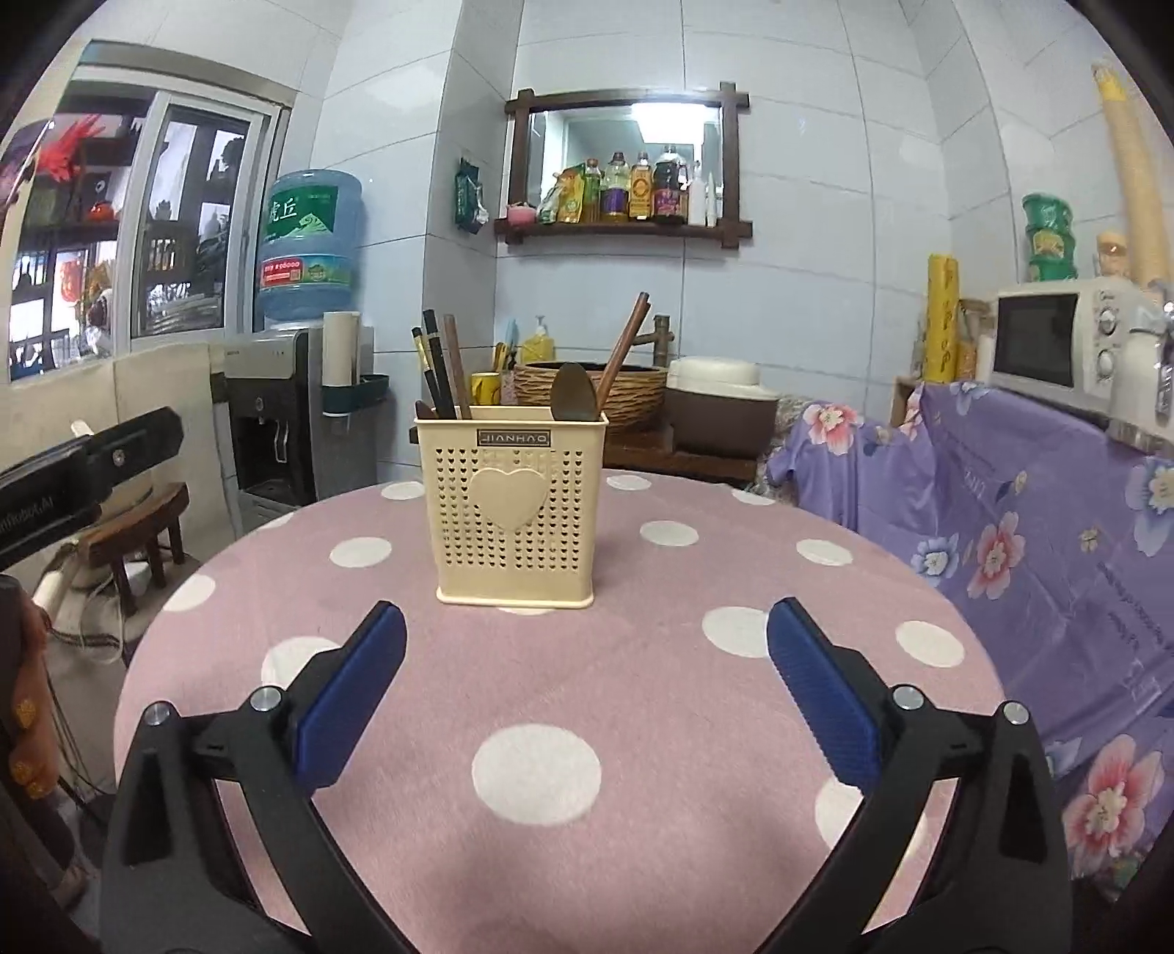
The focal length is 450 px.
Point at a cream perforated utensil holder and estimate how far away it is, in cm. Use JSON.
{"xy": [513, 505], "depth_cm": 33.1}
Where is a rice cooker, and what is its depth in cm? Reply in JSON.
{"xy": [723, 410], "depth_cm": 81.0}
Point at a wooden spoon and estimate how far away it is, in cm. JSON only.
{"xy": [574, 392], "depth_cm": 34.2}
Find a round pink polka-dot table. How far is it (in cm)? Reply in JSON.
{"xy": [557, 704], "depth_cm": 25.4}
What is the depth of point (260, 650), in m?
0.26
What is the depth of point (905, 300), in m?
1.04
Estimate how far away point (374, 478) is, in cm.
115.3
